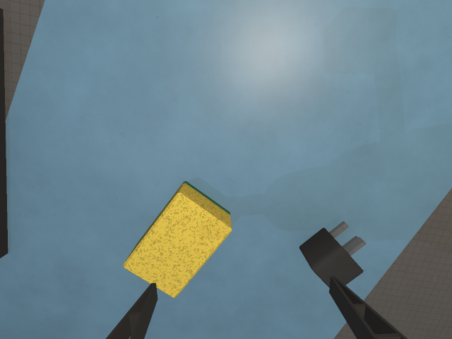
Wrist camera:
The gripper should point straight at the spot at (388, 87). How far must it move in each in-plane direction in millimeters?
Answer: 139 to the right / 128 up
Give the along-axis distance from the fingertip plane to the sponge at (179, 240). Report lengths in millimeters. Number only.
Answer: 62
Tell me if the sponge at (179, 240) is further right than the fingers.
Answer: no
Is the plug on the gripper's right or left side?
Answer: right
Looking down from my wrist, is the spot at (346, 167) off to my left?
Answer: no
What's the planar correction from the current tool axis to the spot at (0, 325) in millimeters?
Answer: 264 to the left / 128 down
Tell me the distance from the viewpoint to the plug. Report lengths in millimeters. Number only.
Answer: 206
